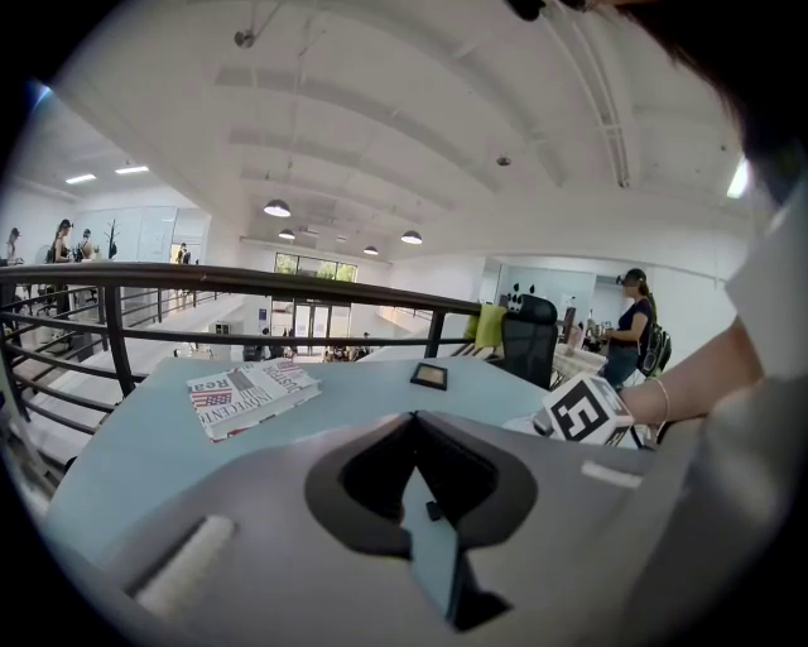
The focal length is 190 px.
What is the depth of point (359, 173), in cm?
336.8
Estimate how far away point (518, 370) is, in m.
1.113
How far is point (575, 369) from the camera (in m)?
1.127
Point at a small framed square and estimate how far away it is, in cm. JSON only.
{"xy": [427, 375], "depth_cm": 59.2}
